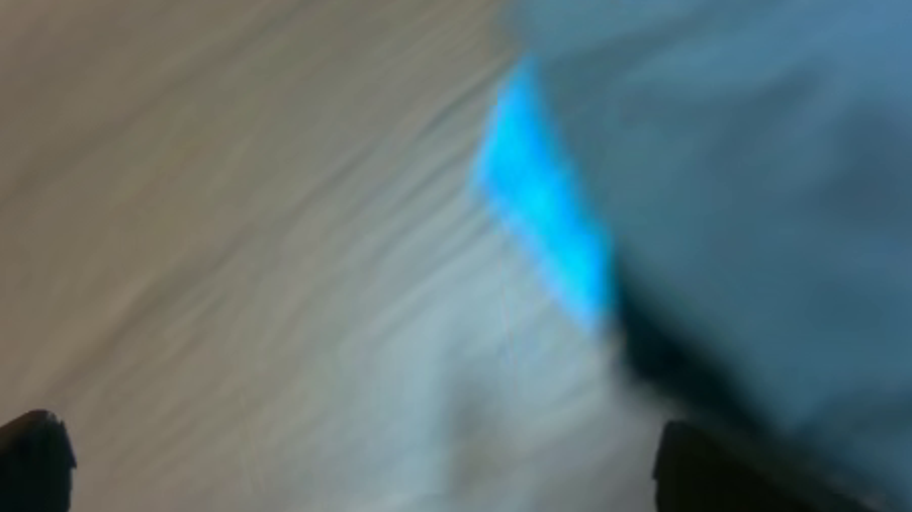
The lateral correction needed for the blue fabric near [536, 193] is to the right.
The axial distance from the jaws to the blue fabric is 16.5 centimeters.
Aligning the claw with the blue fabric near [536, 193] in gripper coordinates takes 6.7 centimeters right and 3.0 centimeters down.
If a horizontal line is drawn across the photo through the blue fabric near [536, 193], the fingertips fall below it.
